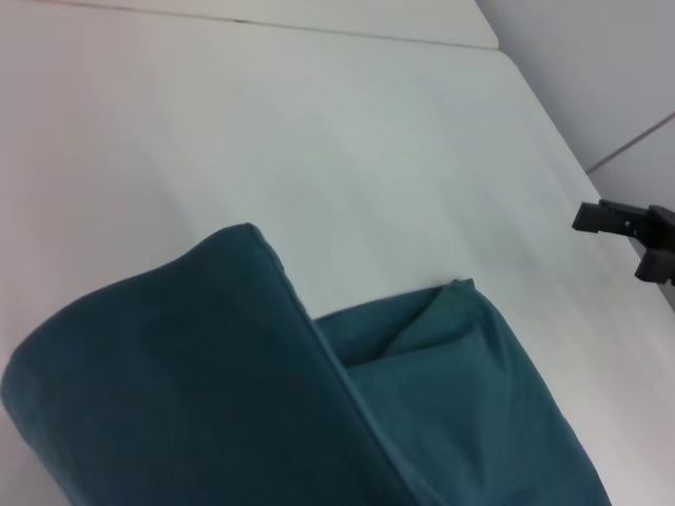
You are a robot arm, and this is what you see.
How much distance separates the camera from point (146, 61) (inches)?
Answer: 17.6in.
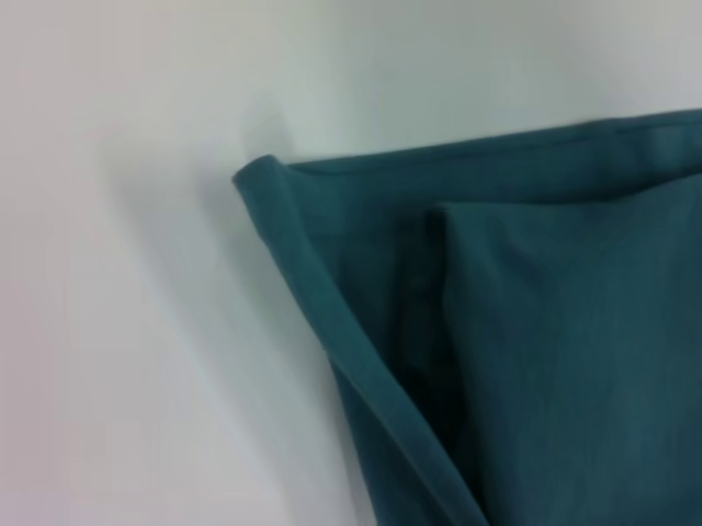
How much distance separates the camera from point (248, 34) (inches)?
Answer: 9.4in.
